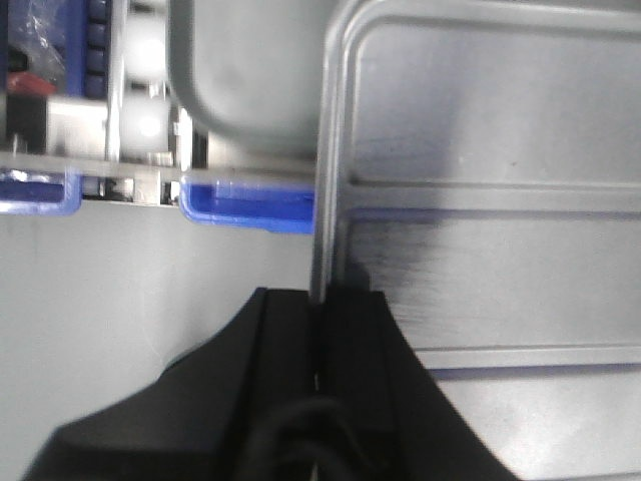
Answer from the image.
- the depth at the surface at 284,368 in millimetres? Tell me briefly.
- 90 mm.
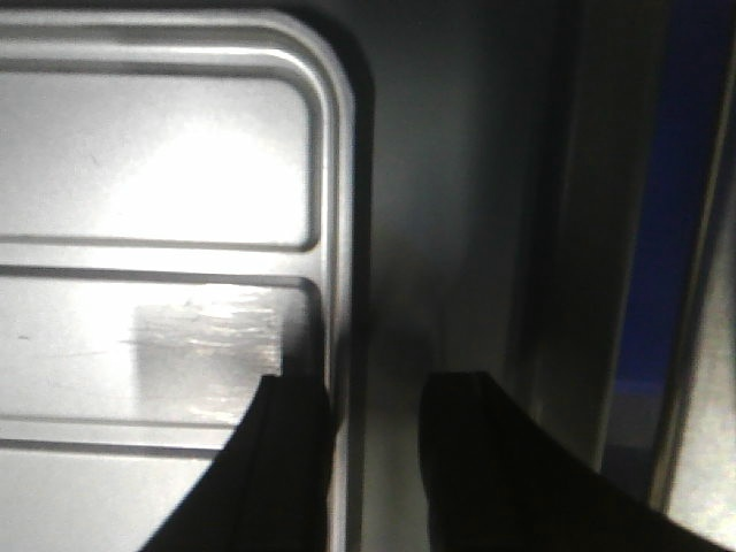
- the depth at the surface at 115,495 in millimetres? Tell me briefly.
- 136 mm.
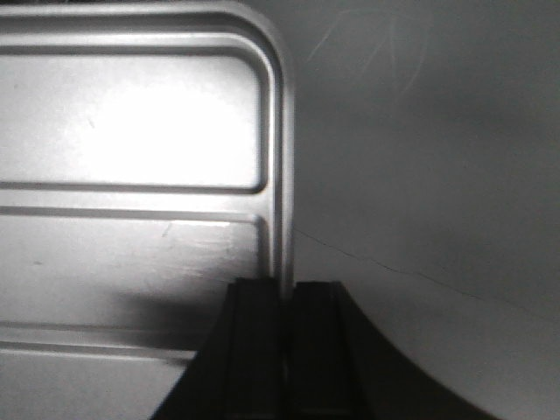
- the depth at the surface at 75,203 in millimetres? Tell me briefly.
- 121 mm.
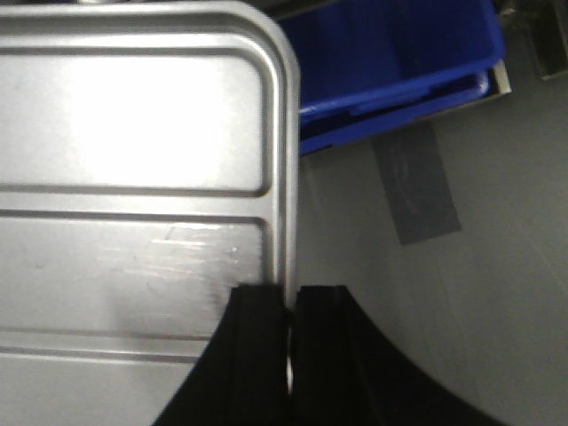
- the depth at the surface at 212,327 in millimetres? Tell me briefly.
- 131 mm.
